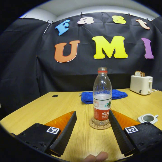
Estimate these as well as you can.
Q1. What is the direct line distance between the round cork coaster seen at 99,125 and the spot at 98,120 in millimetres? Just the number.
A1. 22

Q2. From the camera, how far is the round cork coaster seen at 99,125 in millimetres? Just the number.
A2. 190

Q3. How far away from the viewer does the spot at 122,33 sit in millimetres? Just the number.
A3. 515

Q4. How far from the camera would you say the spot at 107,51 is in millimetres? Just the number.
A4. 570

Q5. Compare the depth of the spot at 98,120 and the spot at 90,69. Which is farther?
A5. spot at 90,69

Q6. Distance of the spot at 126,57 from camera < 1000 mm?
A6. Yes.

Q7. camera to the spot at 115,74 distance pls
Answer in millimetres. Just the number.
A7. 572

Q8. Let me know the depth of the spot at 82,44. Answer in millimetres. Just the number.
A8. 637

